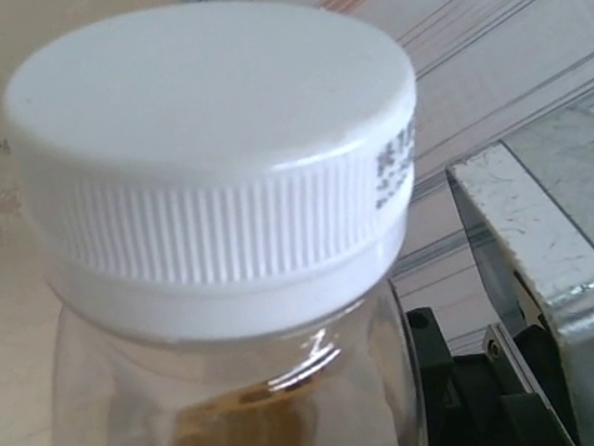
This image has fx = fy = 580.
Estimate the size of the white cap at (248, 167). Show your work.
True span ≈ 3.7 cm
Edge pixels: (22, 187), (412, 154)
Apparent span = √((412 - 22)² + (187 - 154)²) = 391 px
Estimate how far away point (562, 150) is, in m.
0.09
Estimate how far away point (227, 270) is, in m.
0.05
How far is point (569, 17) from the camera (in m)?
0.54
